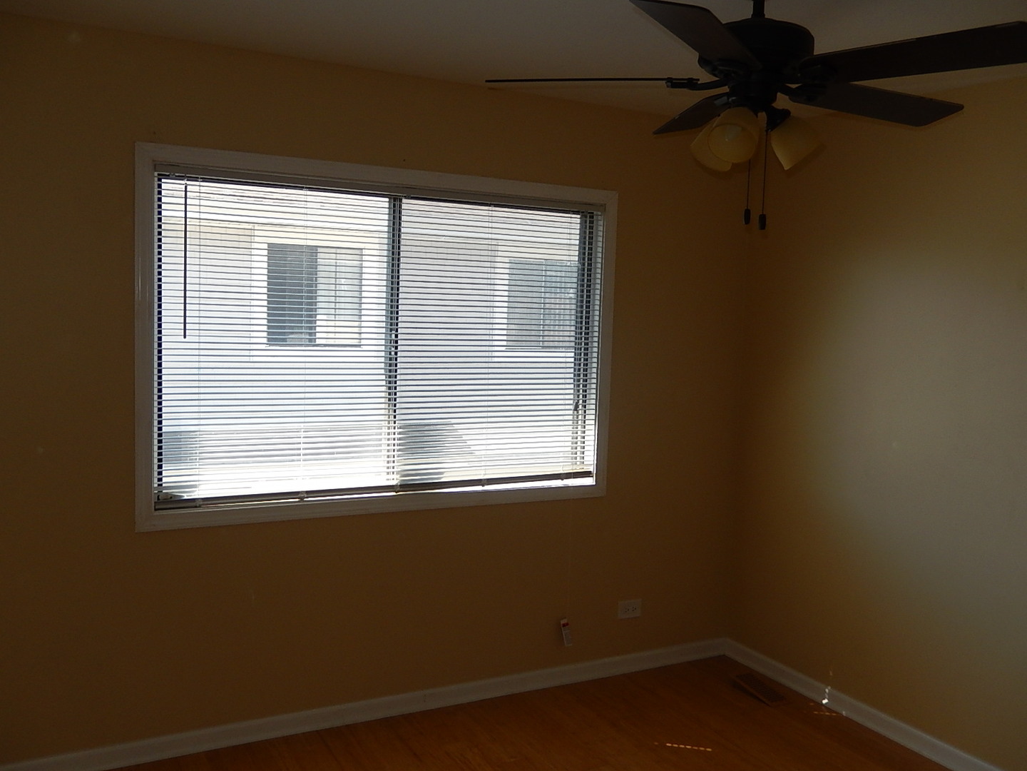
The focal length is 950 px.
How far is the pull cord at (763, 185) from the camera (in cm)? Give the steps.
Edge pixels: (765, 128), (762, 230)
Actual size ≈ 21.0 cm
Apparent size = sqrt((765 - 762)^2 + (230 - 128)^2) = 102 px
Depth = focal length * actual size / apparent size = 950 * 21.0 / 102 = 195.6 cm
